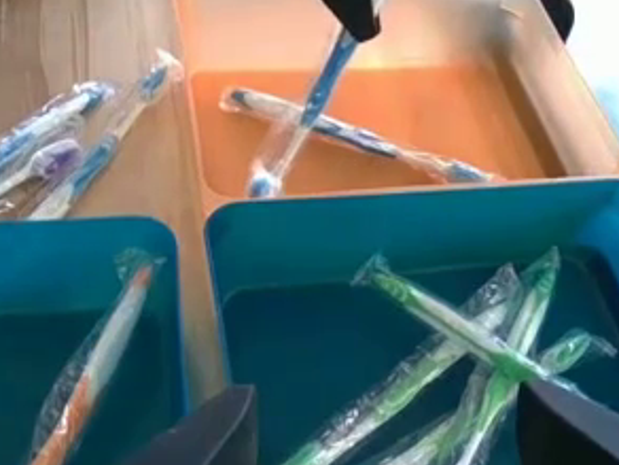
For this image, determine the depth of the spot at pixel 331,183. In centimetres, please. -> It's 44.2 cm away.
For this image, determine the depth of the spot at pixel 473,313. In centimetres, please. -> It's 38.1 cm away.
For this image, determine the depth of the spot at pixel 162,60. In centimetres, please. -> It's 46.6 cm away.
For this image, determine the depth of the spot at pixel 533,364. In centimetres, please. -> It's 34.5 cm away.
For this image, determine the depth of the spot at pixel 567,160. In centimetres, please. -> It's 45.4 cm away.
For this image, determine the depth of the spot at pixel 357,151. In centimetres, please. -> It's 46.1 cm away.
